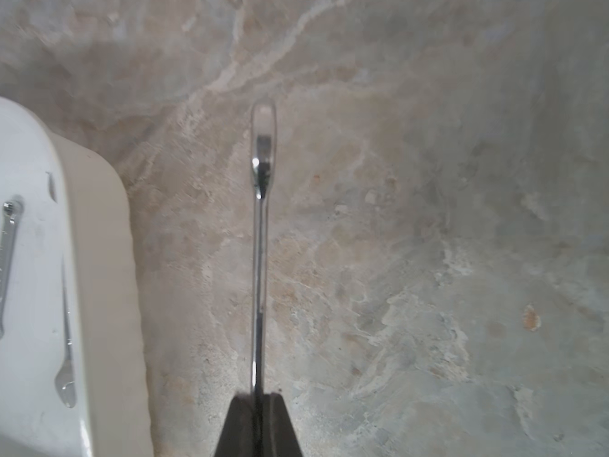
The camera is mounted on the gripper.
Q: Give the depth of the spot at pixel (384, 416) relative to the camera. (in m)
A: 0.178
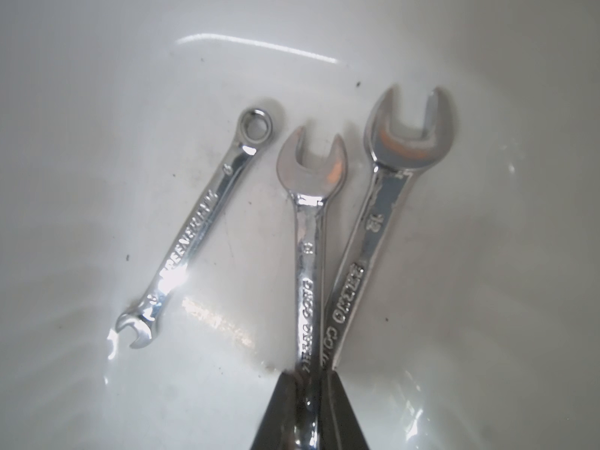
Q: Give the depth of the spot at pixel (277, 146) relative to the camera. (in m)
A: 0.085
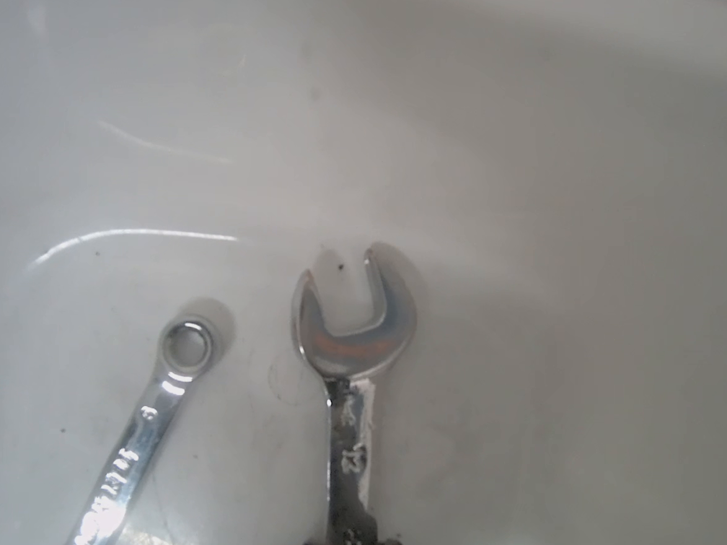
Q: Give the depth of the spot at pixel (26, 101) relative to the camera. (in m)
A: 0.082
